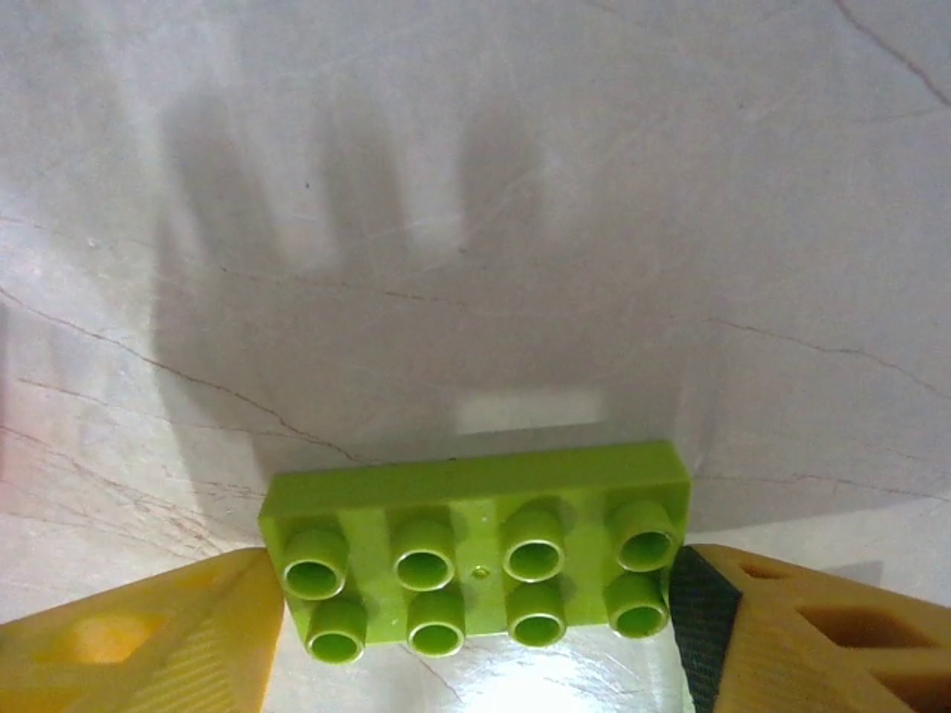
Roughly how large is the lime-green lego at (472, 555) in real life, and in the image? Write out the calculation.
Physical size ≈ 5.8 cm
Endpoints: (278, 572), (682, 537)
Size in pixels = √((682 − 278)² + (572 − 537)²) = 406 px
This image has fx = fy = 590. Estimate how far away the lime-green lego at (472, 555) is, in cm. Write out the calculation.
Depth = focal length × physical size / size in pixels = 590 × 5.8 / 406 = 8.4 cm
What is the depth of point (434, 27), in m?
0.063
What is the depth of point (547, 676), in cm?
12.1
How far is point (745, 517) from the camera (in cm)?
10.0
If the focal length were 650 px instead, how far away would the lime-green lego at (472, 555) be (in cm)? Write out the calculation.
Depth = focal length × physical size / size in pixels = 650 × 5.8 / 406 = 9.3 cm
